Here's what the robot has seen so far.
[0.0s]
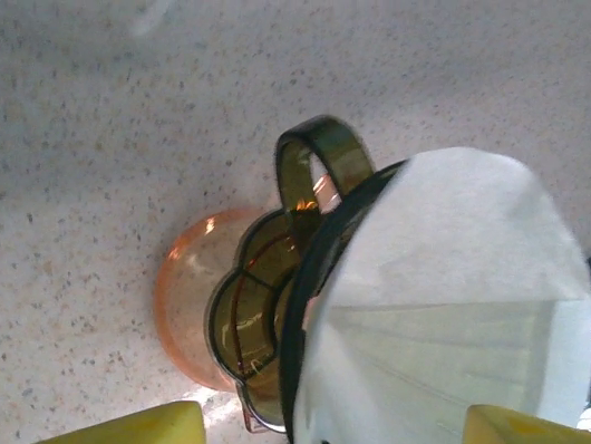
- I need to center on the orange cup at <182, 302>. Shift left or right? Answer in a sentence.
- To bring the tool in line with the orange cup at <182, 302>, nudge it left.
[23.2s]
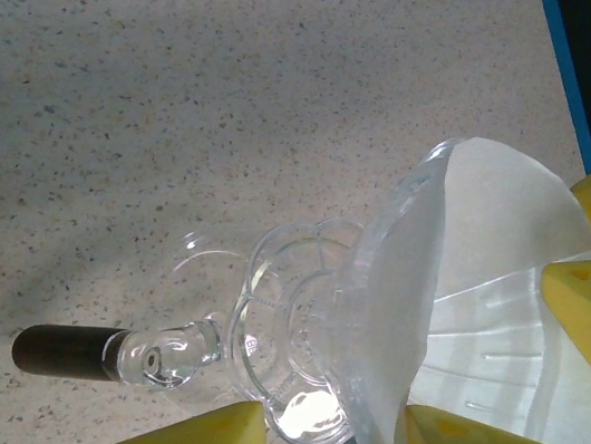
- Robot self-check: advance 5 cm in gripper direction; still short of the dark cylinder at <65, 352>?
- Yes
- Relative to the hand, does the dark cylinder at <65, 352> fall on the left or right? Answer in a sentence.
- The dark cylinder at <65, 352> is positioned to the gripper's left.
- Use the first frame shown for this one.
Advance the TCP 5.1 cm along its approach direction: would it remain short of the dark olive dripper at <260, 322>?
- Yes
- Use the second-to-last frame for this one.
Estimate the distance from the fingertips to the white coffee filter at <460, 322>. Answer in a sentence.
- The distance from the fingertips to the white coffee filter at <460, 322> is 7.6 cm.
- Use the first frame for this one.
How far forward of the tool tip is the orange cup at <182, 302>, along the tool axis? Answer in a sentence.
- Counting only the direction the gripper points, the orange cup at <182, 302> is ahead of the jaw tips by 13.6 cm.
